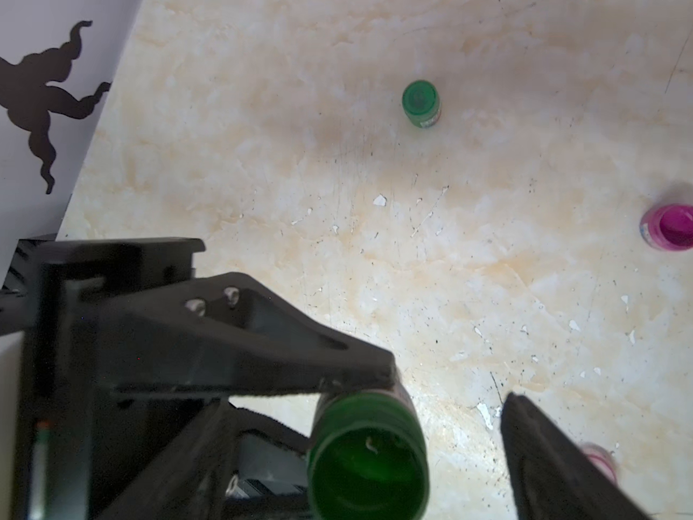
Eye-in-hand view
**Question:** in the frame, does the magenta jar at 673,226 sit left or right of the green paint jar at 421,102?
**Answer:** right

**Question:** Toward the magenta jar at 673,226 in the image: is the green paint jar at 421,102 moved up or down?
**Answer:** down

